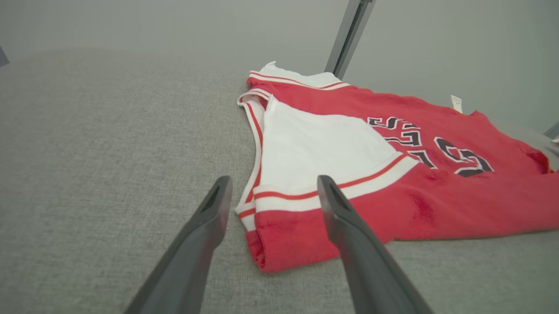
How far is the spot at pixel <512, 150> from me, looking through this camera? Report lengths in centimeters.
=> 27.8
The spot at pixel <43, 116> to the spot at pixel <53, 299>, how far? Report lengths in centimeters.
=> 15.8
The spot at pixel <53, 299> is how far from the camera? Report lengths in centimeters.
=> 9.4
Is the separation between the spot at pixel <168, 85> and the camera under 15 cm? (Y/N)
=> N
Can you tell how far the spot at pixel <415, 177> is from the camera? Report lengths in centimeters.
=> 18.2
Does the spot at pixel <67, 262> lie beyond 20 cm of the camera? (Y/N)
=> N
